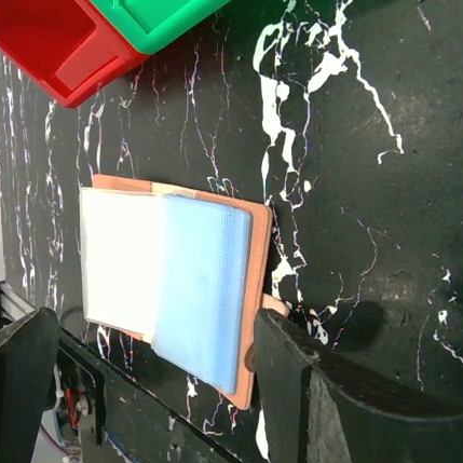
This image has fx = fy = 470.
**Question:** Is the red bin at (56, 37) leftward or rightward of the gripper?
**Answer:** Looks like left.

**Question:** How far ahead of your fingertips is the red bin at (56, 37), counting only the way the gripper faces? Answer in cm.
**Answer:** Around 25 cm forward.

